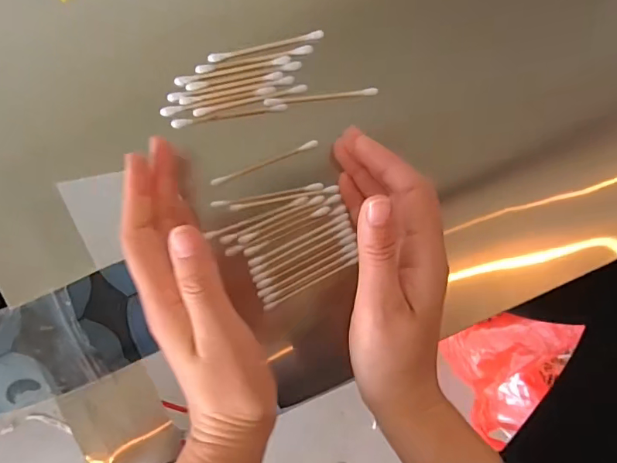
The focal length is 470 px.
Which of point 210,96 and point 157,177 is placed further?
point 210,96

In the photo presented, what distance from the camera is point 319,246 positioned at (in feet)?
0.992

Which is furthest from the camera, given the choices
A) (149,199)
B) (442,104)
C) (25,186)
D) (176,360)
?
(442,104)

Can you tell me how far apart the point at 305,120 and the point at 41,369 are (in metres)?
0.443

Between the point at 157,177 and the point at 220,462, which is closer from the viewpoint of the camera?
the point at 220,462

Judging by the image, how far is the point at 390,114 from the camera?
61.9 centimetres

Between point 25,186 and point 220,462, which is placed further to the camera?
point 25,186

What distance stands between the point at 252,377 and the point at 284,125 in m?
0.454

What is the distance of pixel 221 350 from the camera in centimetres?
21.4

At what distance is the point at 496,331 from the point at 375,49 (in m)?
0.391

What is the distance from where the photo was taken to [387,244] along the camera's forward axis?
0.228m

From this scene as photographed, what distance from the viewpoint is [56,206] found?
286mm

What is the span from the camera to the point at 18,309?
286 millimetres

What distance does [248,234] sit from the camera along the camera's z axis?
29.4cm

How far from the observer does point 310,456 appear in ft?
2.600

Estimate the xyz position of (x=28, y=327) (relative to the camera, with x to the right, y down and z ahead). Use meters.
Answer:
(-0.173, 0.059, 0.287)

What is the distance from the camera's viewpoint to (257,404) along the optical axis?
231 mm

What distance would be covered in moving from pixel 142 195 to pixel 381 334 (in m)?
0.141

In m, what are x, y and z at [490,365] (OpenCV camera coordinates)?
(0.236, 0.173, 0.610)

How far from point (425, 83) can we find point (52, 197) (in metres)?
0.465

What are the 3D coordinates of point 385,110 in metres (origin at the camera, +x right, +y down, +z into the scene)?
(0.101, -0.160, 0.620)

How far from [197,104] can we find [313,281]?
0.132 meters

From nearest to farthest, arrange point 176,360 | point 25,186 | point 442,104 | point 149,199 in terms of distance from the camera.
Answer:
point 176,360 → point 149,199 → point 25,186 → point 442,104
